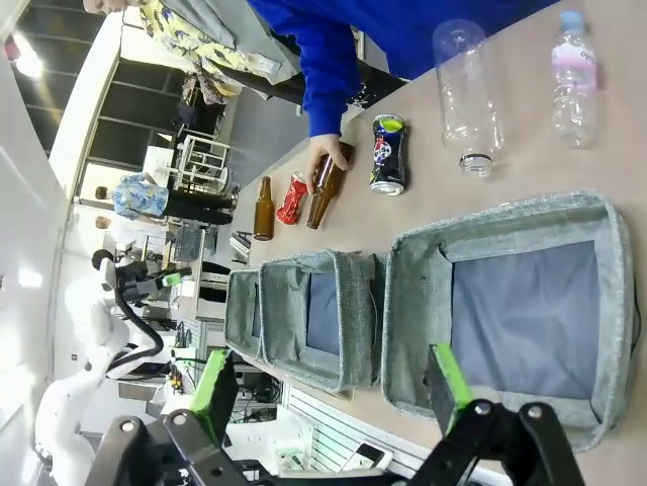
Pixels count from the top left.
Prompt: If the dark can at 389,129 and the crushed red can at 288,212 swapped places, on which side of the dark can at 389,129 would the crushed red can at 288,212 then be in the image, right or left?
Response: Right

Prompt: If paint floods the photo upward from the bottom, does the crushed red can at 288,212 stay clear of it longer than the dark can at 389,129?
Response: No

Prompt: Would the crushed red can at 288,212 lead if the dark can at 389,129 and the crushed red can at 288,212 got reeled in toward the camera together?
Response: No

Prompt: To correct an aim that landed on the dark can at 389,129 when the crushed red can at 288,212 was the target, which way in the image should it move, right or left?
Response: Left

